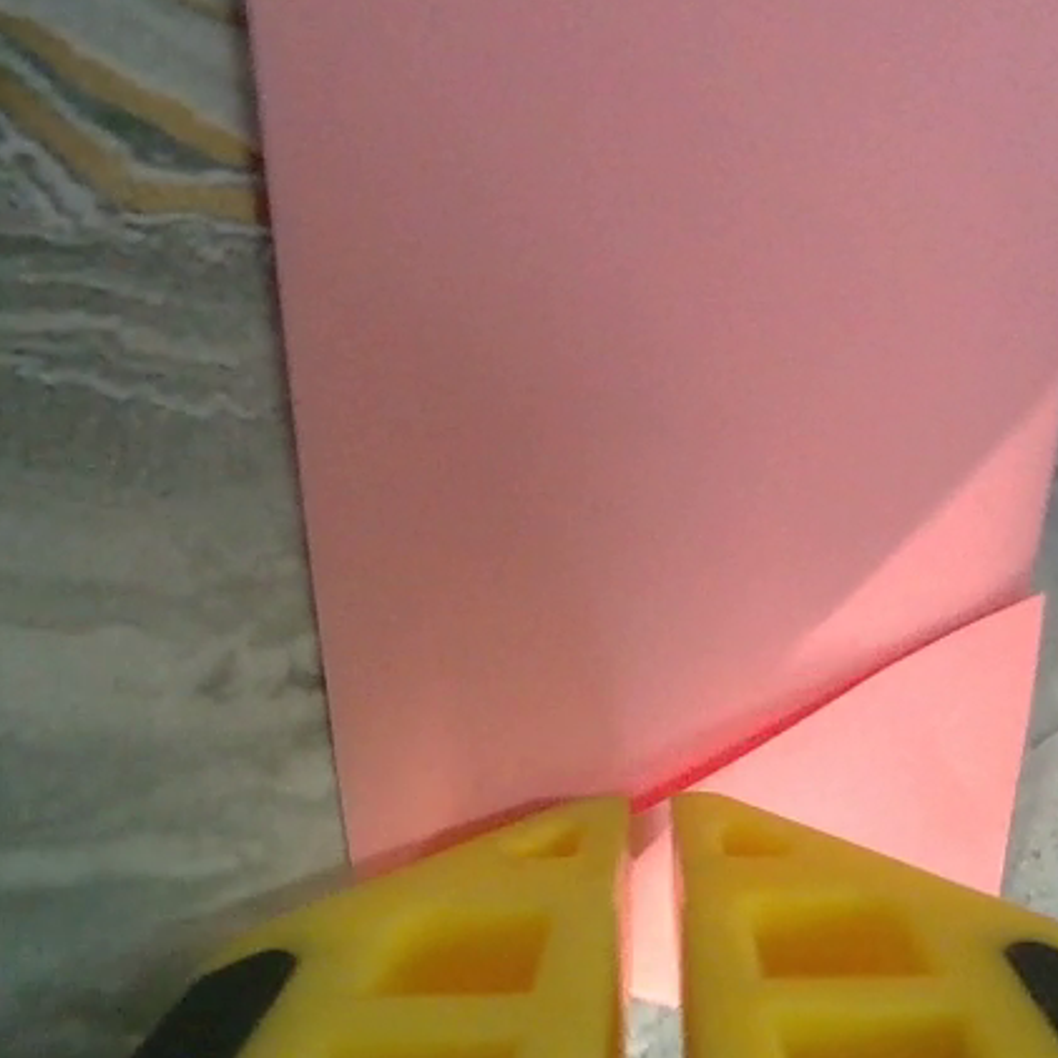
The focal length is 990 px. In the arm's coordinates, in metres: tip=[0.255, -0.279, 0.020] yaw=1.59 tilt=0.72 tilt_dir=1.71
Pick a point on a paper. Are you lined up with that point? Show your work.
Paper: at (694, 325)
Going straight down, the gripper lands at: (598, 810)
Gap right in the image ≈ 0.011 m
Gap up in the image ≈ 0.048 m
Image right, in the arm's axes = (cos(yaw), sin(yaw)) = (cos(1.59), sin(1.59)) = (-0.019, 1.000)
Image up, in the arm's axes = (-sin(yaw), cos(yaw)) = (-1.000, -0.019)
Move = gap right × image right + gap up × image up = 0.011 × (-0.019, 1.000) + 0.048 × (-1.000, -0.019) = (-0.048, 0.010) m
Target = tip + move = (0.255, -0.279) + (-0.048, 0.010) = (0.207, -0.269) m
Distance to move = √((-0.048)² + 0.010²) = 0.049 m
Lined up (within 0.02 m)? 0.049 ≥ 0.02, so no
